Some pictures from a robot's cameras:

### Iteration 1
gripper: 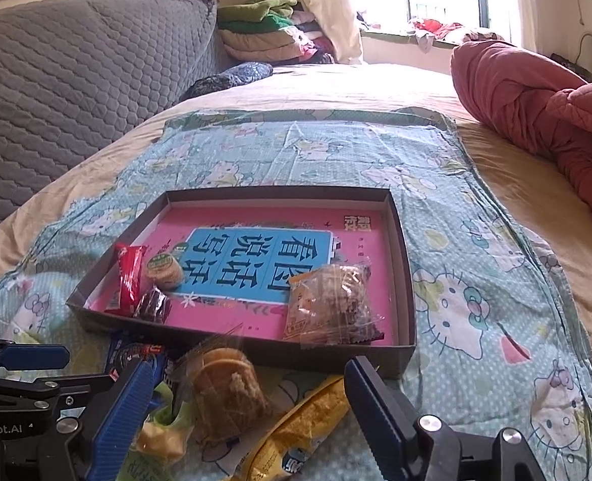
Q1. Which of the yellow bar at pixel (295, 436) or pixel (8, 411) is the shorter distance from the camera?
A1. pixel (8, 411)

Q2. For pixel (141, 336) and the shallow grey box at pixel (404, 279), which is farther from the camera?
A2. shallow grey box at pixel (404, 279)


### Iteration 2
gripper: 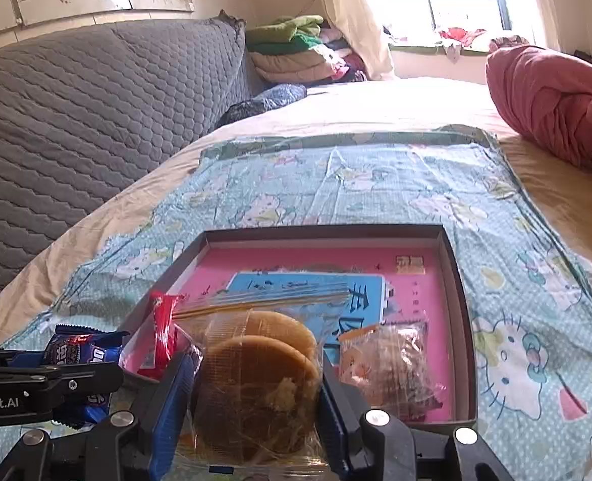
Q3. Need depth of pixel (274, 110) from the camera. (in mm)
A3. 1218

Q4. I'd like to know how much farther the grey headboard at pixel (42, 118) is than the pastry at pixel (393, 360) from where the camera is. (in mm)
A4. 370

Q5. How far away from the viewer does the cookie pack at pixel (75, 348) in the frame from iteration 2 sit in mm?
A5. 144

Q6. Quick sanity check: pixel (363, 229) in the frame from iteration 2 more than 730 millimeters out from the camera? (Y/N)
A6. N

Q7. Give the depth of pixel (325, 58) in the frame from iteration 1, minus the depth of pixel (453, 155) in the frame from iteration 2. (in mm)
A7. 1182

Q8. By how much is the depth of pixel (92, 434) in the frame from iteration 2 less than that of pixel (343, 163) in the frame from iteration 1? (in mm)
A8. 444

